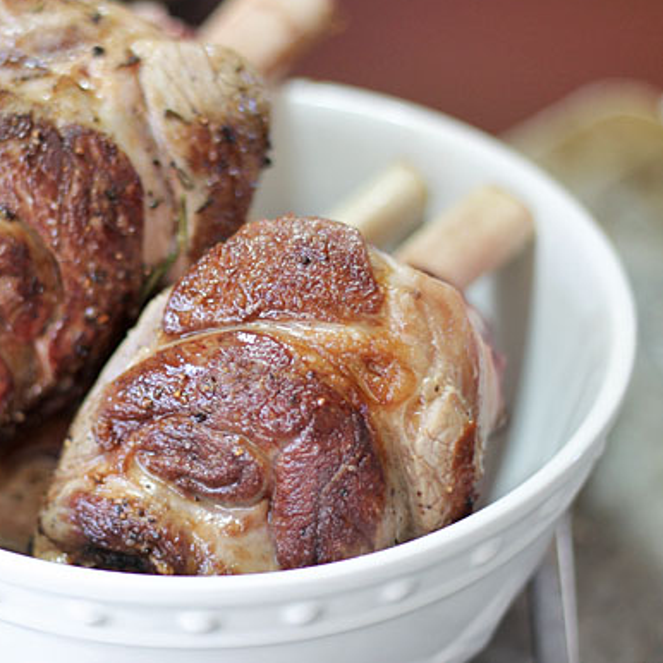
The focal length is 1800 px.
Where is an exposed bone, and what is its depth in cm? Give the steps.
Position in the image: (469, 237)
Edge pixels: (407, 263), (528, 210)
Apparent size = sqrt((528 - 407)**2 + (263 - 210)**2) = 132 px
Physical size ~ 3.2 cm
Distance = focal length * physical size / apparent size = 1800 * 3.2 / 132 = 43.6 cm
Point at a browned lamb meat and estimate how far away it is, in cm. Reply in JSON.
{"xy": [16, 213], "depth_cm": 40.0}
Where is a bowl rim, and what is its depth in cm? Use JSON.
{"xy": [218, 588], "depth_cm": 34.6}
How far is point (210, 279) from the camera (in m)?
0.38
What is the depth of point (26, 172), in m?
0.40
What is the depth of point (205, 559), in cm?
36.8
